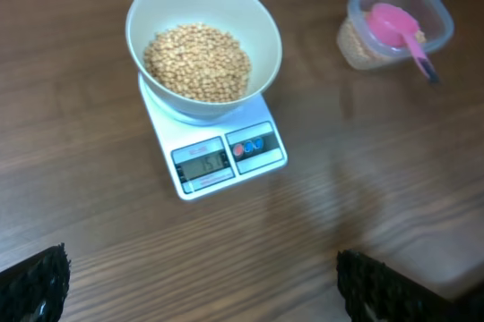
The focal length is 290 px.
Estimate the distance between the camera and the scale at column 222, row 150. A rough figure will do. -> 36cm
depth from camera for the white bowl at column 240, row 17
A rough figure will do. -> 36cm
For alignment with the white bowl, how much vertical motion in the tool frame does the gripper need? A rough figure will do. -> Up by 7cm
Identify whether the scale is left or right of the gripper in the image. -> Right
